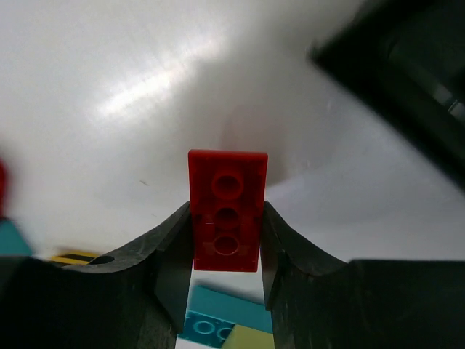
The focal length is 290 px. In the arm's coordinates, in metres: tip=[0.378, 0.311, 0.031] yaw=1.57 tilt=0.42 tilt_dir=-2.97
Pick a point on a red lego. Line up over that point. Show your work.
Red lego: at (227, 211)
Where the gripper would land: (227, 209)
Offset right in the image ≈ 0.003 m
Offset up in the image ≈ 0.012 m
Image right, in the arm's axes = (cos(yaw), sin(yaw)) = (cos(1.57), sin(1.57)) = (0.001, 1.000)
Image up, in the arm's axes = (-sin(yaw), cos(yaw)) = (-1.000, 0.001)
Move = offset right * image right + offset up * image up = 0.003 * (0.001, 1.000) + 0.012 * (-1.000, 0.001) = (-0.012, 0.003) m
Goal = tip + move = (0.378, 0.311) + (-0.012, 0.003) = (0.366, 0.314) m
Length of the move = sqrt((-0.012)^2 + 0.003^2) = 0.012 m
Lined up before moving (within 0.02 m)? 0.012 < 0.02, so yes
